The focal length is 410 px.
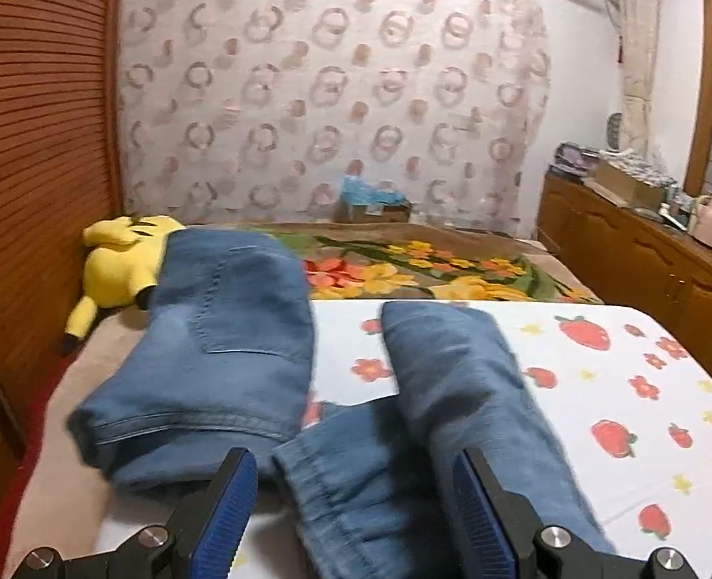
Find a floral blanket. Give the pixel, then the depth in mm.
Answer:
(432,261), 1280 mm

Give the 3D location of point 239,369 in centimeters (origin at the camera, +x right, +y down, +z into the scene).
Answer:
(-7.9, 5.2, 26.8)

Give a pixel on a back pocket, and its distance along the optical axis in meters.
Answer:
[212,341], 0.302 meters

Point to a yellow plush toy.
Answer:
(125, 261)

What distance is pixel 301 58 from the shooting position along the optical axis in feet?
5.922

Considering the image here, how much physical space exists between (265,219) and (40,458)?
5.773 ft

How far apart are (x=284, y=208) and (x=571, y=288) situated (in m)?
1.421

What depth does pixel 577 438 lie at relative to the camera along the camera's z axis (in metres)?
0.295

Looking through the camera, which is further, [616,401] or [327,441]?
[616,401]

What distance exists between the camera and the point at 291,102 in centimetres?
188.8

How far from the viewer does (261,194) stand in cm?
205.1

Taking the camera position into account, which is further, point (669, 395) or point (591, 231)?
point (591, 231)

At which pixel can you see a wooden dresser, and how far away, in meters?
[665,268], 1.341 meters

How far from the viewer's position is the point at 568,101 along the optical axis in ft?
6.531

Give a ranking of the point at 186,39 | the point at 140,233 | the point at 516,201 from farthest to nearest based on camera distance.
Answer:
the point at 516,201, the point at 186,39, the point at 140,233

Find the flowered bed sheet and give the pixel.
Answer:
(665, 415)

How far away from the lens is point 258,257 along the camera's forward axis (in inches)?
15.05

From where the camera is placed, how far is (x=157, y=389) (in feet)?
0.746

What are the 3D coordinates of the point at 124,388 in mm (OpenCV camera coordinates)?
(-141, 55, 218)

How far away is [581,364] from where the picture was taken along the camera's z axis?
394 millimetres

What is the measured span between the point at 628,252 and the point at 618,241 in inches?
3.34

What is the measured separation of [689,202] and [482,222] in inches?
45.26
